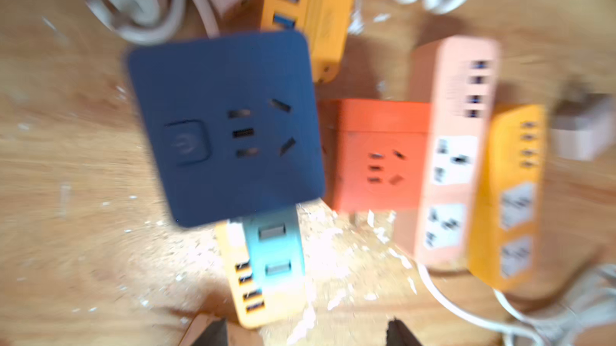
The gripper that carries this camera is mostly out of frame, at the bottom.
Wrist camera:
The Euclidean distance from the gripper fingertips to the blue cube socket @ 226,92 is 9 centimetres.
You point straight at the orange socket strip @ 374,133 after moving 4 centimetres right and 5 centimetres up.
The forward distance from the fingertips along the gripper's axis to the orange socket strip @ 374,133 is 8 centimetres.
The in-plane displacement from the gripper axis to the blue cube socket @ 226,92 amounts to 3 centimetres left and 8 centimetres up.
